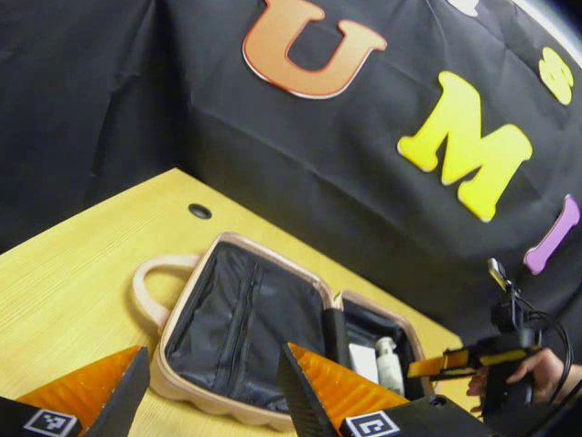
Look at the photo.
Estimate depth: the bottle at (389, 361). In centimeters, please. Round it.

Around 49 centimeters

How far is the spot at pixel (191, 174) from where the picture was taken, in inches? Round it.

Around 28 inches

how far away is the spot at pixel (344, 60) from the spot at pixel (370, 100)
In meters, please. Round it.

Around 0.12 meters

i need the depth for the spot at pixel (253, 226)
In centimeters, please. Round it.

Around 68 centimeters

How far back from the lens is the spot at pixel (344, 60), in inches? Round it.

Around 23 inches

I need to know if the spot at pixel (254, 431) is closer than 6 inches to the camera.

Nope

